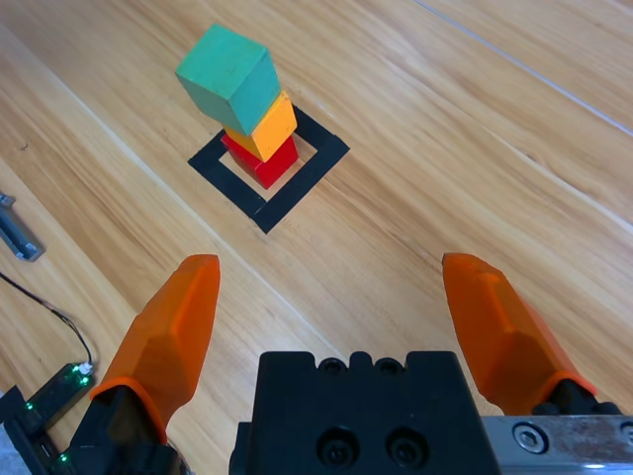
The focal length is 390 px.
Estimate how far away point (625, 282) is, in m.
0.28
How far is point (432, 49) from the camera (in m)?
0.35
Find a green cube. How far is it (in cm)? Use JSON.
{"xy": [227, 74], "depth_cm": 21.8}
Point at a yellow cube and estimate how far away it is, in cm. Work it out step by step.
Pixel: (278, 124)
Edge pixels: (242, 145), (293, 114)
Apparent span = sqrt((293 - 242)^2 + (145 - 114)^2) = 60 px
Physical span ≈ 4.3 cm
Distance = focal length * physical span / apparent span = 390 * 4.3 / 60 = 27.9 cm
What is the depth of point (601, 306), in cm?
27.9
